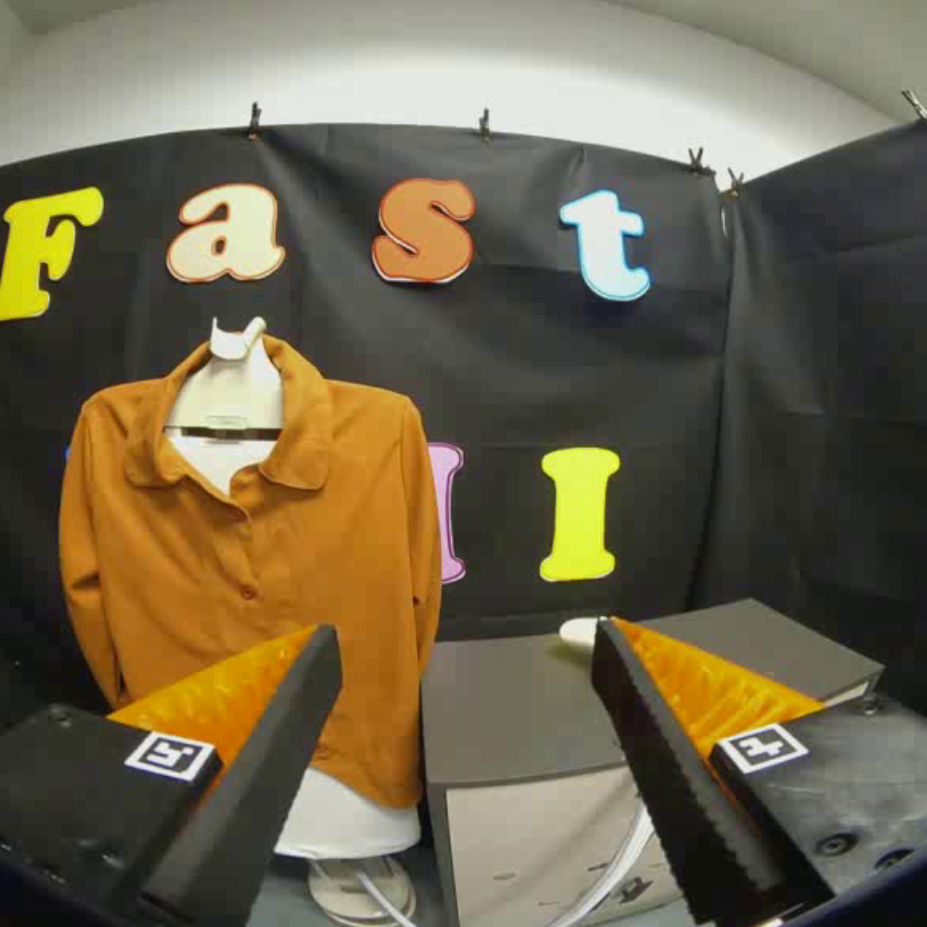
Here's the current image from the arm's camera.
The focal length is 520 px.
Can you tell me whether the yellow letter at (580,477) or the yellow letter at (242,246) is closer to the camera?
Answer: the yellow letter at (242,246)
